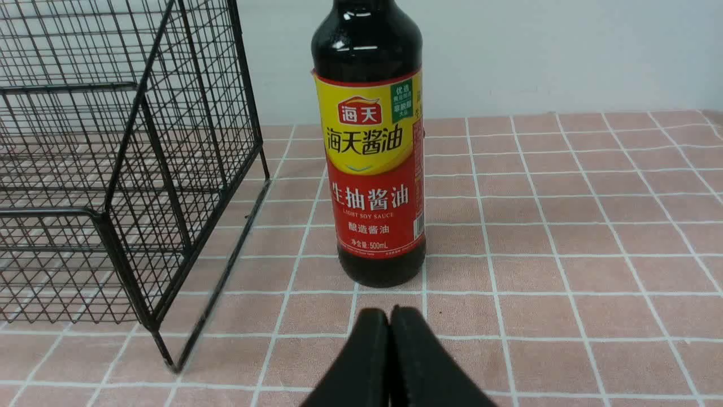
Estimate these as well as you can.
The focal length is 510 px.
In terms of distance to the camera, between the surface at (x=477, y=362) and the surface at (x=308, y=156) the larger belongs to the surface at (x=308, y=156).
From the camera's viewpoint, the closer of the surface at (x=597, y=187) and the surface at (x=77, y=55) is the surface at (x=597, y=187).
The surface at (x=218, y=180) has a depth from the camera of 50.9 cm.
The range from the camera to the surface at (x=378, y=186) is 30.5 cm.
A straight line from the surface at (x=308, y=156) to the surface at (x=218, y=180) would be 10.4 cm long.
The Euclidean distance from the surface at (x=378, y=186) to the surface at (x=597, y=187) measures 25.5 cm.
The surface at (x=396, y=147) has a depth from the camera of 28.9 cm.
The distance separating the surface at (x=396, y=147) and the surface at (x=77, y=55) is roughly 44.8 cm.
